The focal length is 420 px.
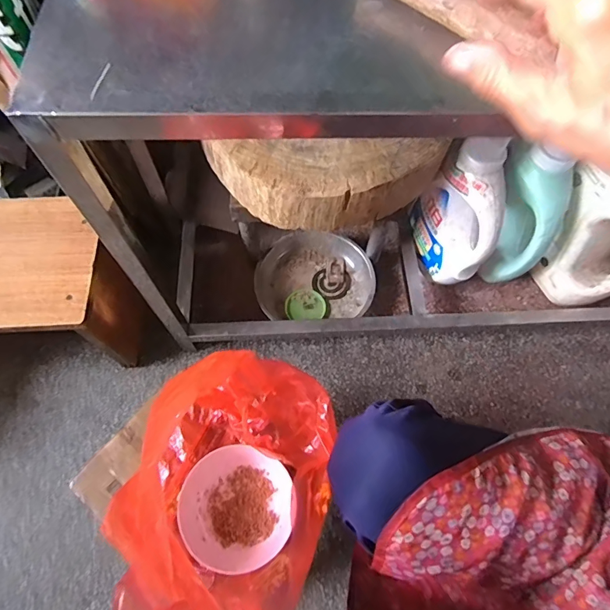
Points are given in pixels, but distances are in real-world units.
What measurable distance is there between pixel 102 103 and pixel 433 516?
37.4 cm

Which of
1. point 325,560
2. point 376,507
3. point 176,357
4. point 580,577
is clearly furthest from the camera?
point 176,357

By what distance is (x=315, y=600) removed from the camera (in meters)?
0.606

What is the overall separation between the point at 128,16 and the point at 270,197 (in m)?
0.251

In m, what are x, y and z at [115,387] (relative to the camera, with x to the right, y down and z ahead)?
(-0.314, 0.138, 0.705)

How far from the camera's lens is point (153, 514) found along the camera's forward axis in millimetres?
303

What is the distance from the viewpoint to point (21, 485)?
0.646 m

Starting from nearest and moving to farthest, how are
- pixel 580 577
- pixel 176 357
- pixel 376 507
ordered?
1. pixel 376 507
2. pixel 580 577
3. pixel 176 357

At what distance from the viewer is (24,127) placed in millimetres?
292

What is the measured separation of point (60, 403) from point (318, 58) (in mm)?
653

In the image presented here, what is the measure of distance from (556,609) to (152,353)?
0.620 meters

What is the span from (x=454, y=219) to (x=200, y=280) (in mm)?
450

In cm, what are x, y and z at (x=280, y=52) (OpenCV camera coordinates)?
(-1.8, -18.9, 31.8)

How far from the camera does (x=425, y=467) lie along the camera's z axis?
31.5 cm

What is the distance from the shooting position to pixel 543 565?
365 mm

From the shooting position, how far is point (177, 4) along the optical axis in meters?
0.343

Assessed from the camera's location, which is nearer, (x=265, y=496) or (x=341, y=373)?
(x=265, y=496)

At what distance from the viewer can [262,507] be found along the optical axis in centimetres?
45.3

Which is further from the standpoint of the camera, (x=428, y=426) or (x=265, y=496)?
(x=265, y=496)

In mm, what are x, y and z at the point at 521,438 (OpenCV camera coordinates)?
(200, 123, 394)

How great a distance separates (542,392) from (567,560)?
0.421 meters

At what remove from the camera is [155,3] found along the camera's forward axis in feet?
1.131

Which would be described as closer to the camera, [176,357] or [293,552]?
[293,552]
